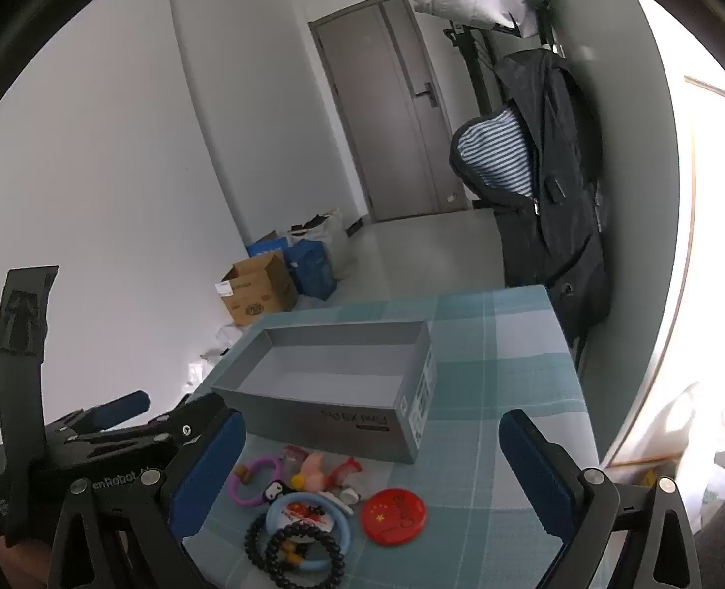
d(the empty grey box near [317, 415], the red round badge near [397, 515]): 0.087 metres.
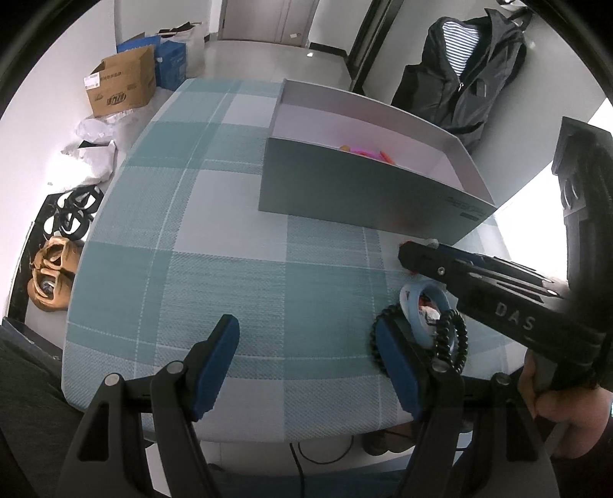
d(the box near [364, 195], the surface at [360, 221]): 0.028 metres.
